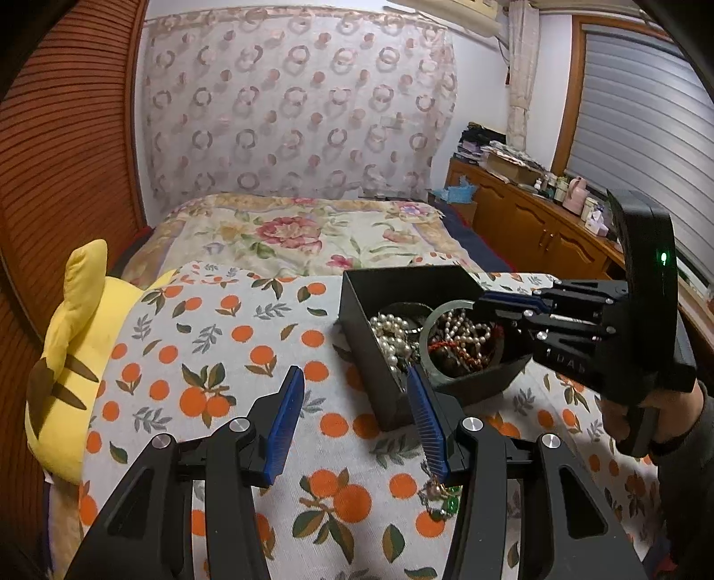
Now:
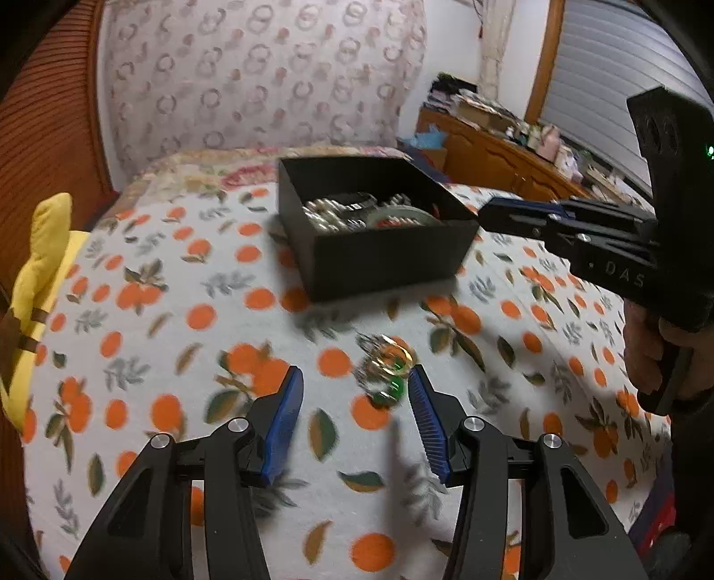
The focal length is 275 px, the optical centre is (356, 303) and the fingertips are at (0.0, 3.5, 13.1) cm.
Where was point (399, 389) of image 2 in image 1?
[454, 507]
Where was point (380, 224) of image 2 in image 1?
[439, 343]
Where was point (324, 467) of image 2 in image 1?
[393, 566]
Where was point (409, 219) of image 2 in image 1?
[464, 336]
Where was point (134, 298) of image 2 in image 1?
[199, 405]
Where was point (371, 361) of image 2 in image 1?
[433, 483]
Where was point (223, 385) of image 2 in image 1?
[307, 506]
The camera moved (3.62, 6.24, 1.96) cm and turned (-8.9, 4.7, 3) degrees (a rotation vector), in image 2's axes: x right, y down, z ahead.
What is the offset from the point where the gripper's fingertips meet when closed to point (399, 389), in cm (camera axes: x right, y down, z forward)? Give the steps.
In image 1: (454, 507)
Lens distortion: too large to triangulate
Depth by eye ≈ 14.8 cm
Right of the camera ≈ 2.4 cm
Down from the camera ≈ 4.8 cm
From the fingertips = (right, down, depth) - fingertips = (2.4, 4.8, 14.8) - (0.0, 3.5, 13.1) = (2.4, 1.3, 1.7) cm
If I closed now, would that point be between the fingertips? maybe
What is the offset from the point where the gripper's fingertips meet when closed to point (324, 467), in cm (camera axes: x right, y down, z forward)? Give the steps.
In image 1: (393, 566)
Lens distortion: too large to triangulate
Depth by eye ≈ 11.4 cm
Right of the camera ≈ -1.5 cm
Down from the camera ≈ 7.8 cm
From the fingertips = (right, down, depth) - fingertips = (-1.5, 7.8, 11.4) - (0.0, 3.5, 13.1) = (-1.5, 4.3, -1.7) cm
If I closed now, would that point be between the fingertips? no
